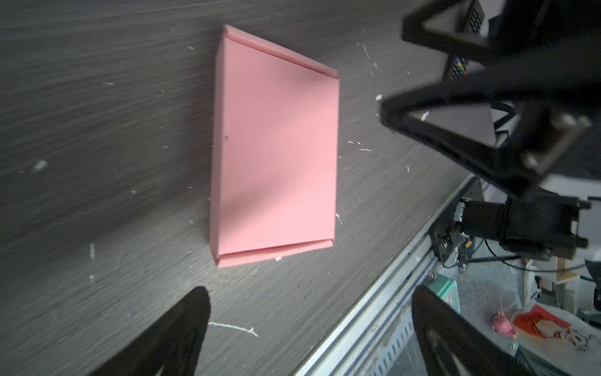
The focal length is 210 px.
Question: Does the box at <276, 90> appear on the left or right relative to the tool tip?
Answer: Left

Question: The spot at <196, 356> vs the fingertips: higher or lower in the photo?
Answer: Lower

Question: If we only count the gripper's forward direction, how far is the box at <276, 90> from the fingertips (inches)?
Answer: ~4.5in

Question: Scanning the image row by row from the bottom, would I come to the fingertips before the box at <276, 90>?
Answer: Yes

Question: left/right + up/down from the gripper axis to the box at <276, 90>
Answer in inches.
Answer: Left by 0.9in, up by 2.8in

